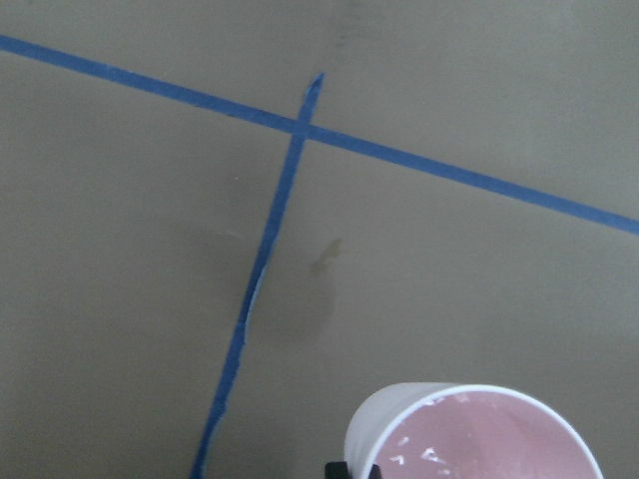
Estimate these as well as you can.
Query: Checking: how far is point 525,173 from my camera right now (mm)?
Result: 331 millimetres, roughly.
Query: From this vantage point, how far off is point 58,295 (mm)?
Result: That's 295 millimetres.
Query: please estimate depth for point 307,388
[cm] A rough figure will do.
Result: Its depth is about 31 centimetres.
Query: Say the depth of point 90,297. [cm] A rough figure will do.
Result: 30 centimetres from the camera.
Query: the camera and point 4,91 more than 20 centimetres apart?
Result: yep
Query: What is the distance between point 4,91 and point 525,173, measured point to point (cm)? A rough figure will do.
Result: About 36 centimetres apart.
